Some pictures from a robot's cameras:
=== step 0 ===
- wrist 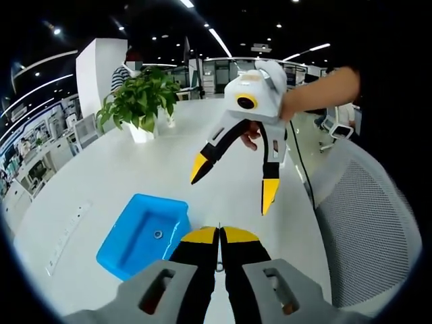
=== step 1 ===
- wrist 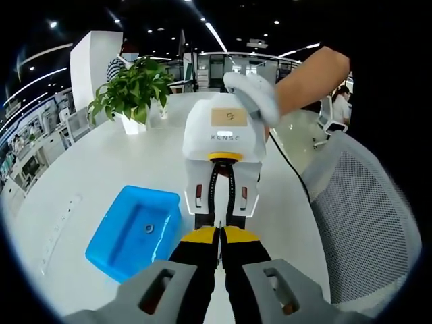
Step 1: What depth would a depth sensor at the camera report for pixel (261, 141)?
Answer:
About 11 centimetres.
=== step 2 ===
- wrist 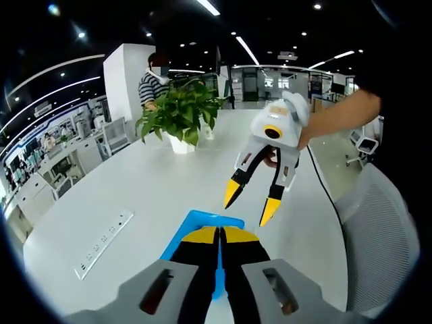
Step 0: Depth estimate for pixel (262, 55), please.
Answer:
About 461 centimetres.
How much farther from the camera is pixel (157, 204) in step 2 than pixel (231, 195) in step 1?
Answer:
24 centimetres.
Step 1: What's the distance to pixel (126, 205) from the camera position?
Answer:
About 23 centimetres.
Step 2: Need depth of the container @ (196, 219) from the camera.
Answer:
About 30 centimetres.
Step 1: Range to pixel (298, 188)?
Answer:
About 30 centimetres.
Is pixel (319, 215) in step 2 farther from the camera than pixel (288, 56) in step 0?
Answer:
No.
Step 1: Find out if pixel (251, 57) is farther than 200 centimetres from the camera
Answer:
Yes.
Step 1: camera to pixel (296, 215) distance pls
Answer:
About 24 centimetres.
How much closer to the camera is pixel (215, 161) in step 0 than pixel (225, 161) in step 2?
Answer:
37 centimetres.
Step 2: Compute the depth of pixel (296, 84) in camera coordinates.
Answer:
About 470 centimetres.
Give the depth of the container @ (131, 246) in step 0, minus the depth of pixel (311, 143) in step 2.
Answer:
-232 centimetres.
